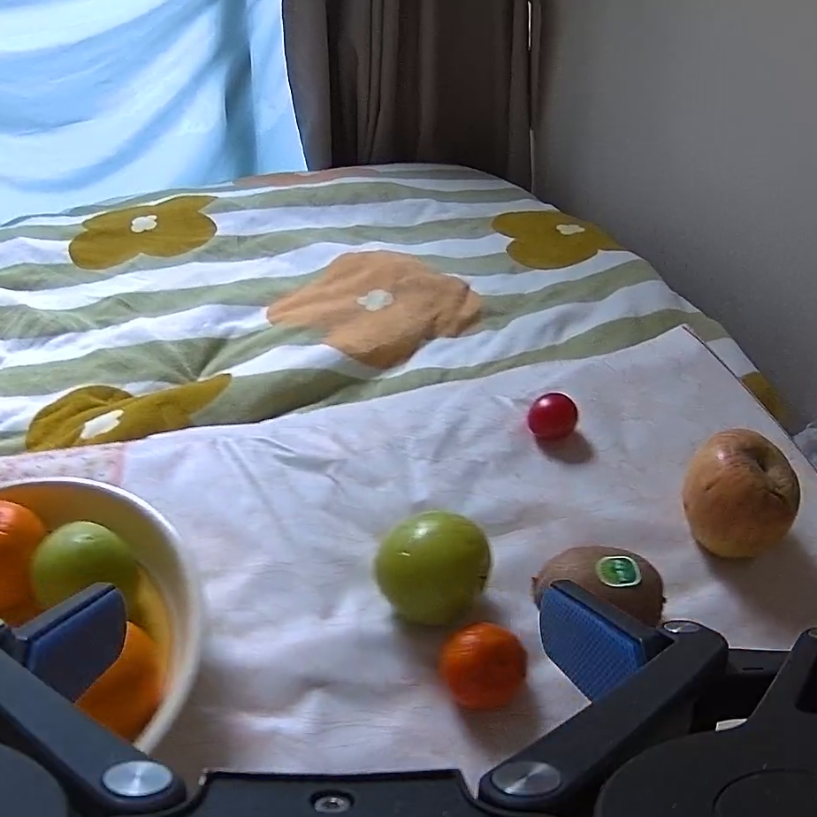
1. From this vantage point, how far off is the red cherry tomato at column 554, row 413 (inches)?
It's about 15.6 inches away.
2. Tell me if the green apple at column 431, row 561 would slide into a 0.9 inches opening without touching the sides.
no
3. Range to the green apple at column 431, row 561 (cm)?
I'd say 28.6 centimeters.
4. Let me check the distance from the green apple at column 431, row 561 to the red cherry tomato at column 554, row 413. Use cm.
Best guess: 16.1 centimeters.
